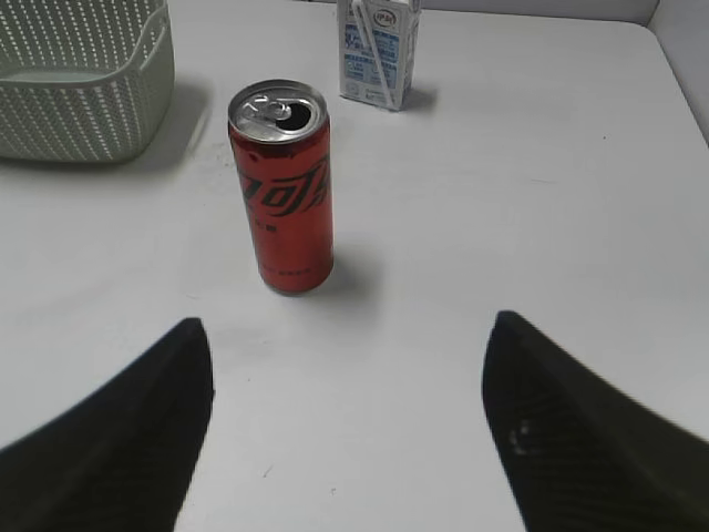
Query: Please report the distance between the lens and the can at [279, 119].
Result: Close to 27.9 centimetres.
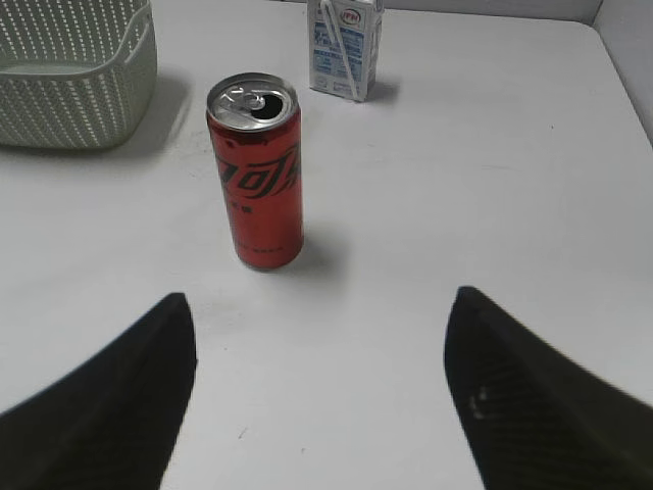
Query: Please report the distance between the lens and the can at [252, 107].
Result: Close to 27.9 centimetres.
